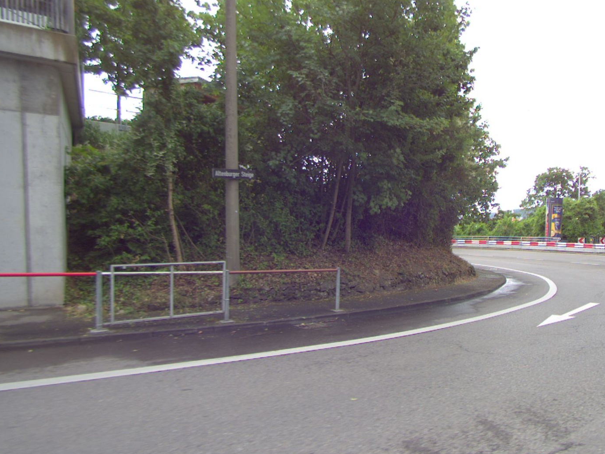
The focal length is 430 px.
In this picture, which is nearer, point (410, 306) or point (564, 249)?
point (410, 306)

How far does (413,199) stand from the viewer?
1681cm

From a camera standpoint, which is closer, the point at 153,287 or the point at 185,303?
the point at 185,303

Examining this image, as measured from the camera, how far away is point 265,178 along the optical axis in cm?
1185

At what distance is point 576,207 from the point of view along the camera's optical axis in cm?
4361

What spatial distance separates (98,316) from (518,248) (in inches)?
1538

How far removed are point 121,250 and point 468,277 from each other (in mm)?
12967

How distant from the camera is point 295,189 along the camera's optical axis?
12.5m

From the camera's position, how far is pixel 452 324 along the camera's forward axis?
26.4ft

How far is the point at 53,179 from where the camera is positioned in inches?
347

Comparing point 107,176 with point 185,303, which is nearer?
point 185,303

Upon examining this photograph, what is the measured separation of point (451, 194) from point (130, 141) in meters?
15.0

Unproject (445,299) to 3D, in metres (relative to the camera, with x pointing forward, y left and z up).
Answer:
(11.63, -3.97, -1.94)

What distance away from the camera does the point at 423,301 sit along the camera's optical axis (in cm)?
1129

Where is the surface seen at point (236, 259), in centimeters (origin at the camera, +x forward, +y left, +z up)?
(1040, 154, -76)

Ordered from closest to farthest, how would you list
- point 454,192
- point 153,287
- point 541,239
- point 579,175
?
point 153,287, point 454,192, point 541,239, point 579,175

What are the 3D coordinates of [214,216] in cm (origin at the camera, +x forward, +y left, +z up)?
(1108, 218, 23)

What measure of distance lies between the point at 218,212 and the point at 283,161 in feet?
7.17

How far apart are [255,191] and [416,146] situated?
17.7ft

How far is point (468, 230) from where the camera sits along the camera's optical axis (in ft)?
164

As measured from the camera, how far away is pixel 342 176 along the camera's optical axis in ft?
42.1

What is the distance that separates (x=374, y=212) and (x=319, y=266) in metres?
4.98

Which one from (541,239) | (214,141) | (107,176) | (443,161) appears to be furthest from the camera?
(541,239)
